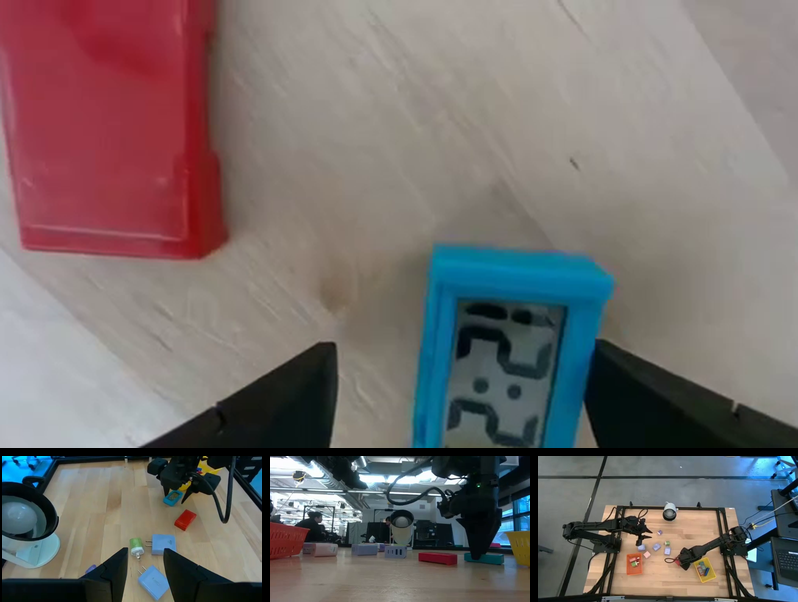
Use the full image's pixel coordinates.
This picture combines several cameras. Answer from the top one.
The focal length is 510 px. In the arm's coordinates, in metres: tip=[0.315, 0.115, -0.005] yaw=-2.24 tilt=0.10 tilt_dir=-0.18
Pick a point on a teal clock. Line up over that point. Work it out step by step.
Teal clock: at (498, 388)
Spot straight below the gripper: (466, 364)
Error right in the picture: about 0.007 m
Error up in the picture: about -0.004 m
Picture right, in the arm's axes = (cos(yaw), sin(yaw)) = (cos(-2.24), sin(-2.24)) = (-0.620, -0.784)
Picture up, in the arm's axes = (-sin(yaw), cos(yaw)) = (0.784, -0.620)
Move = error right * picture right + error up * picture up = 0.007 * (-0.620, -0.784) + (-0.004) * (0.784, -0.620) = (-0.007, -0.003) m
New position = tip + move = (0.315, 0.115) + (-0.007, -0.003) = (0.308, 0.112) m
Distance to move = sqrt((-0.007)^2 + (-0.003)^2) = 0.008 m
Lined up before moving (within 0.02 m)? 0.008 < 0.02, so yes
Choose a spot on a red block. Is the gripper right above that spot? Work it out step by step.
Red block: at (114, 126)
Spot straight below the gripper: (466, 364)
Error right in the picture: about -0.063 m
Error up in the picture: about 0.049 m
Picture right, in the arm's axes = (cos(yaw), sin(yaw)) = (cos(-2.24), sin(-2.24)) = (-0.620, -0.784)
Picture up, in the arm's axes = (-sin(yaw), cos(yaw)) = (0.784, -0.620)
Move = error right * picture right + error up * picture up = -0.063 * (-0.620, -0.784) + 0.049 * (0.784, -0.620) = (0.077, 0.019) m
New position = tip + move = (0.315, 0.115) + (0.077, 0.019) = (0.392, 0.134) m
Distance to move = sqrt(0.077^2 + 0.019^2) = 0.079 m
Lined up (within 0.02 m)? 0.079 >= 0.02, so no
